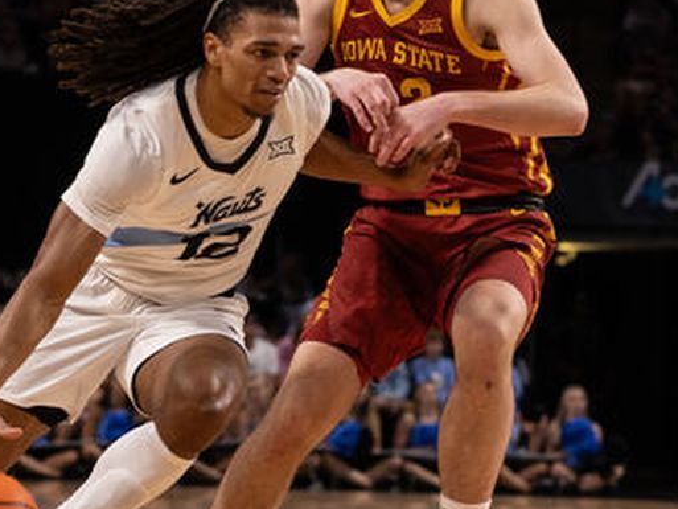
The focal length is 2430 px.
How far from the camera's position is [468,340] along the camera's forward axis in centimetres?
629

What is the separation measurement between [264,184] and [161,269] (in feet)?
1.16

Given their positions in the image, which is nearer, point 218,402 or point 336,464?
point 218,402

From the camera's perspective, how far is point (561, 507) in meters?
16.8

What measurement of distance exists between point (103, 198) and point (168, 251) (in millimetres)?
543

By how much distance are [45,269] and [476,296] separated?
4.35ft

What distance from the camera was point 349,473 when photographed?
18.3 metres

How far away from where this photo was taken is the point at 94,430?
17917mm

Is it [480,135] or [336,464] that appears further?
[336,464]

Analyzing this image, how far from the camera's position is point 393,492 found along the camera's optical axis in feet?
59.6

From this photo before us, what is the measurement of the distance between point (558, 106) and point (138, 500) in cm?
148

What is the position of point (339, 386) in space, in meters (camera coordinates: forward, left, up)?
(6.35, 0.00, -0.35)

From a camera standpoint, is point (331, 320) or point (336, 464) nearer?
point (331, 320)

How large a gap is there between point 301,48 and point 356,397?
1.15m

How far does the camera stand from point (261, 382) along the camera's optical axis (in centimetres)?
1842

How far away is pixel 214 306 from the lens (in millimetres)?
6303

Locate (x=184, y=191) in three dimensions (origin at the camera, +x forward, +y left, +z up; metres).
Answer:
(5.97, 0.38, 0.16)

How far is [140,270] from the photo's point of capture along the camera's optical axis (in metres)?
6.22

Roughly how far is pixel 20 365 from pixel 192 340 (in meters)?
0.68

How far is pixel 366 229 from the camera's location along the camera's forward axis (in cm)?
665

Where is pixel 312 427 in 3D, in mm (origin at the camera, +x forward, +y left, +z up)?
(6250, 68, -445)
